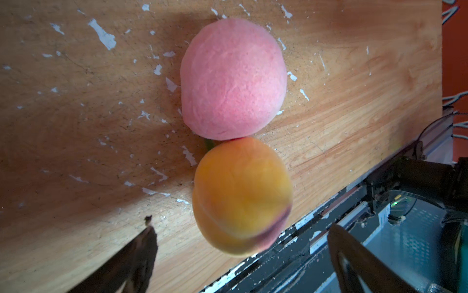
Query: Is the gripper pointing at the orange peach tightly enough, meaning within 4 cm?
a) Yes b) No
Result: a)
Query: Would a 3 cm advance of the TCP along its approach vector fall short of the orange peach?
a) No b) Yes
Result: a)
